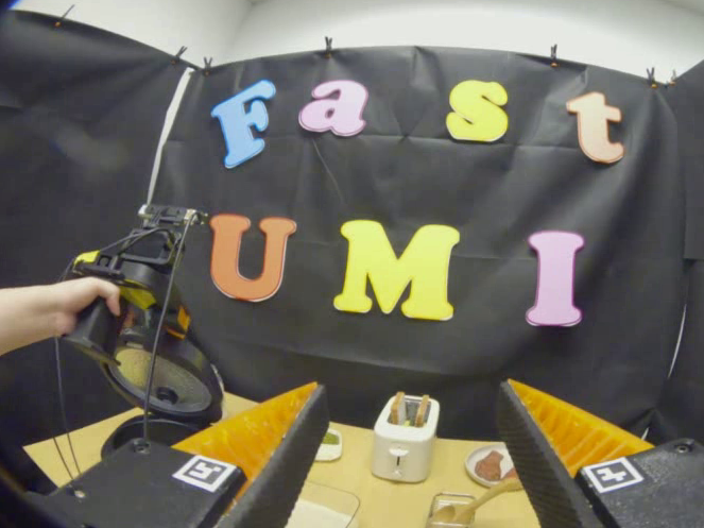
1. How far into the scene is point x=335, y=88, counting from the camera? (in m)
1.090 metres
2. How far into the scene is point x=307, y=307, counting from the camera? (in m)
1.053 metres
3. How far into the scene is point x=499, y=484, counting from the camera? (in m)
0.377 metres
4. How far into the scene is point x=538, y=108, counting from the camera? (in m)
0.908 metres
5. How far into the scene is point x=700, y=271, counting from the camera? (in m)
0.621 metres
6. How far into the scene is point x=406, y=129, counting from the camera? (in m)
1.026 metres
